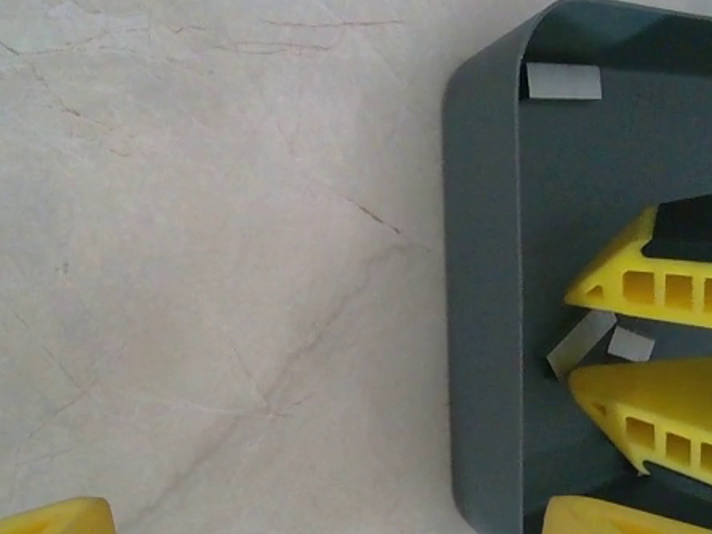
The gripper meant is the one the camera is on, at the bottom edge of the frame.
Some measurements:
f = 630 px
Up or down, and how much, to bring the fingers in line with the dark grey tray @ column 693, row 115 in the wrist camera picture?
Offset is 2.4 centimetres up.
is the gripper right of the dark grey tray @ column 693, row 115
no
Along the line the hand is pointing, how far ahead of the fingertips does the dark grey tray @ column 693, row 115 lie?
Estimated 20.3 centimetres.
